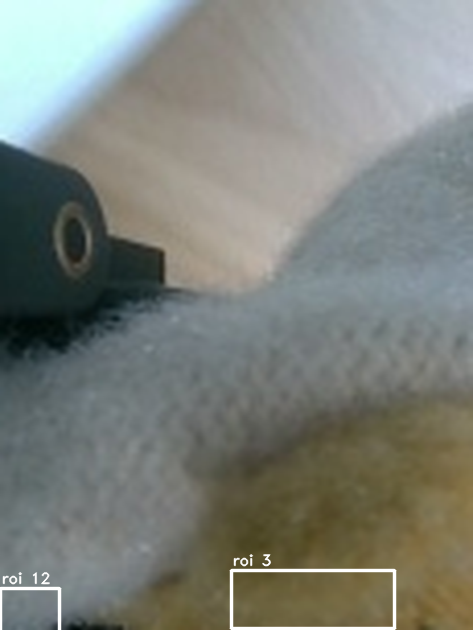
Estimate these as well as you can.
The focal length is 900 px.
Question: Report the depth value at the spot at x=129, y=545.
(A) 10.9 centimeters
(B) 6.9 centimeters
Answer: B

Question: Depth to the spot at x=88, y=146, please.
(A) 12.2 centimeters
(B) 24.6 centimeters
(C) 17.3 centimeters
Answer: B

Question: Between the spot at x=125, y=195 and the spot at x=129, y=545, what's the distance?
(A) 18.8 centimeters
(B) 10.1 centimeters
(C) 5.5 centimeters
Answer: A

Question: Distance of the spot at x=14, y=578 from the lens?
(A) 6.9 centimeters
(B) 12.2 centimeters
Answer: A

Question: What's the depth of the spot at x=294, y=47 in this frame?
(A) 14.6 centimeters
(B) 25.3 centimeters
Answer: B

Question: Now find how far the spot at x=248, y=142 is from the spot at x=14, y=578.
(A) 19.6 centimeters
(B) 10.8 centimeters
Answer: A

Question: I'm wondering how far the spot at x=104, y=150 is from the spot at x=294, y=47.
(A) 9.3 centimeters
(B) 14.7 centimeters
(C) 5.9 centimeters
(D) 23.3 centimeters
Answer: C

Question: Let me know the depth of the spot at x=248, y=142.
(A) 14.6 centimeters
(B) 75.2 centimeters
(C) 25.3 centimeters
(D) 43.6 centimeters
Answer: C

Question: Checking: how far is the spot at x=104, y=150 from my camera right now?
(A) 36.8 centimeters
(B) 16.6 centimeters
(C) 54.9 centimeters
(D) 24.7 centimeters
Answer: D

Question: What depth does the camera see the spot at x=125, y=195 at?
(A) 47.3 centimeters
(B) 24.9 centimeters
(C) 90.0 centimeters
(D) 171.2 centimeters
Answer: B

